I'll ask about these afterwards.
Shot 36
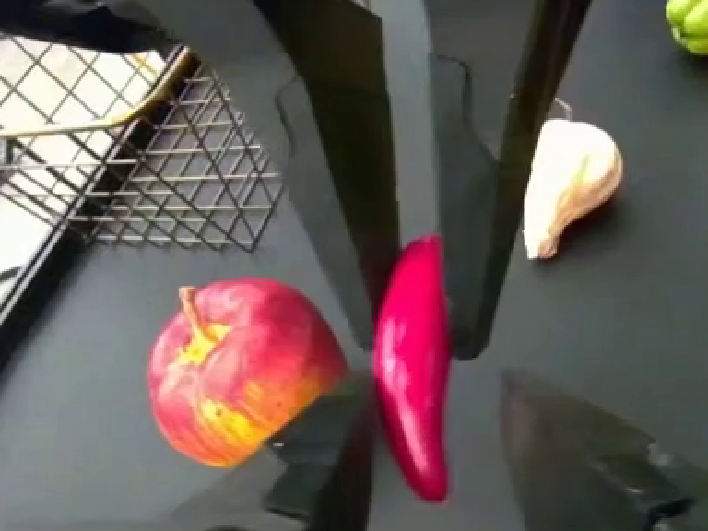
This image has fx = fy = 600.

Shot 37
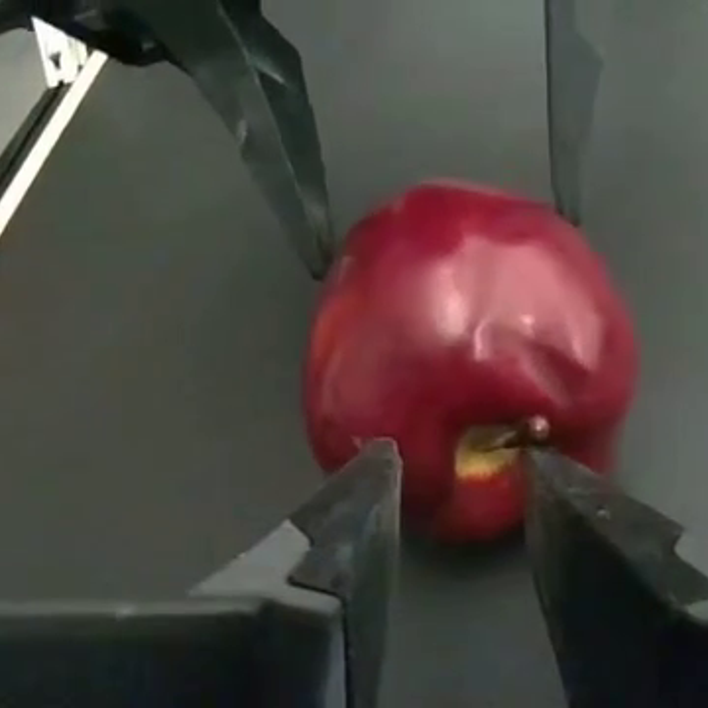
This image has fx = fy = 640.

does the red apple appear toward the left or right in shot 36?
left
